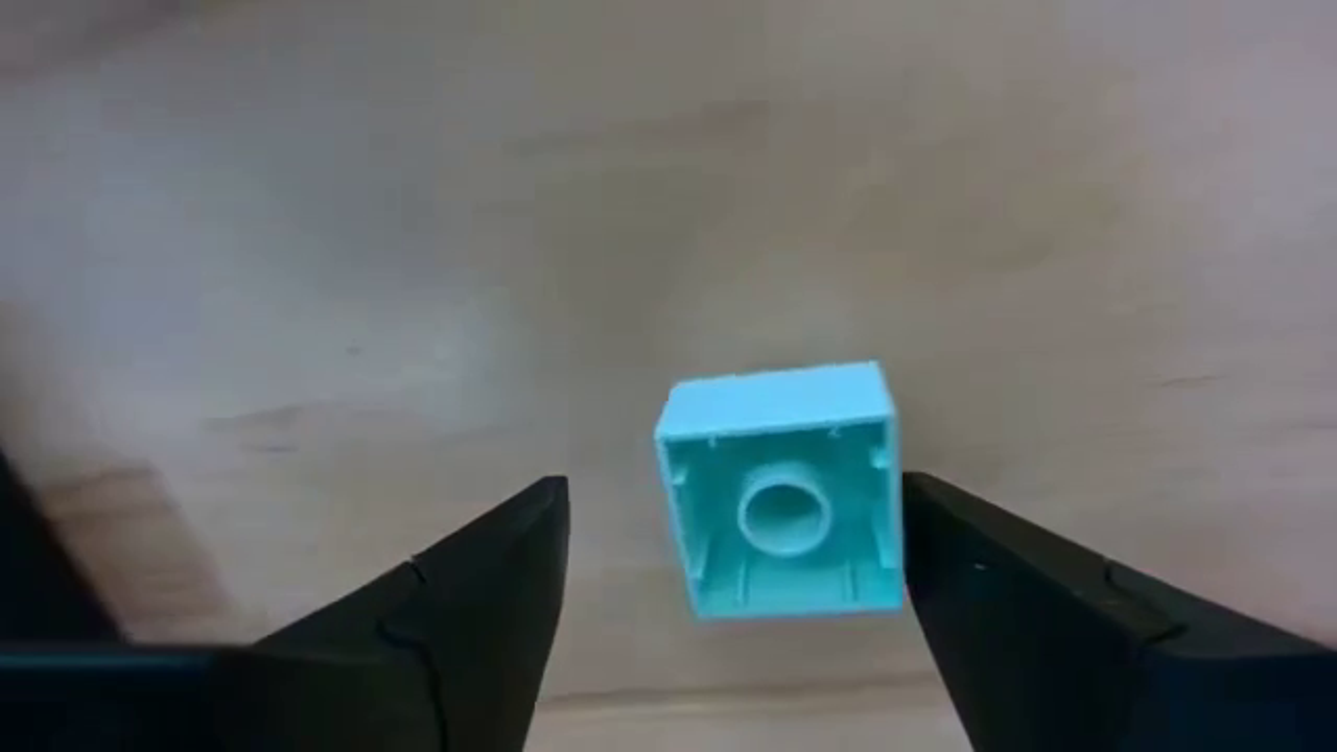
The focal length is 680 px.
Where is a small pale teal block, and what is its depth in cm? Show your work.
Position in the image: (778, 441)
Endpoints: (771, 372), (790, 615)
Size in pixels = √((790 - 771)² + (615 - 372)²) = 244 px
Physical size ≈ 3.7 cm
Distance from the camera = focal length × physical size / size in pixels = 680 × 3.7 / 244 = 10.3 cm
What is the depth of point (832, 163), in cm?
9.9
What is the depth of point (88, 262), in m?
0.124
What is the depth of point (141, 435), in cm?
13.8
